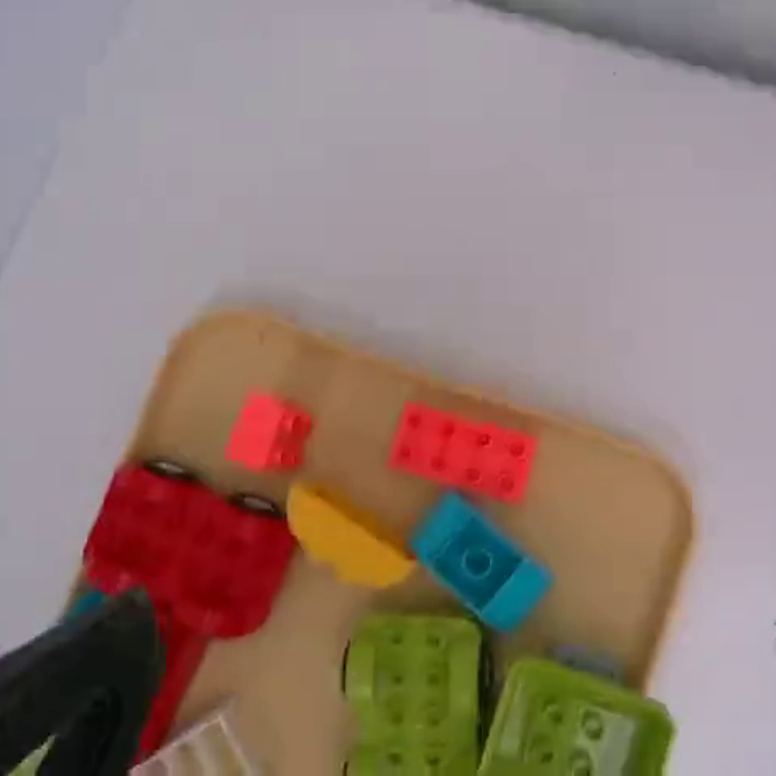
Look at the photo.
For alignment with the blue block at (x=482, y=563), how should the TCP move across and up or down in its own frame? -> right 0.5 cm / down 12.1 cm
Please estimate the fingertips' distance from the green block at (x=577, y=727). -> 19.2 cm
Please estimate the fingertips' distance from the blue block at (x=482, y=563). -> 19.2 cm
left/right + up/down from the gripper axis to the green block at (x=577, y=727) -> right 4.3 cm / down 16.0 cm
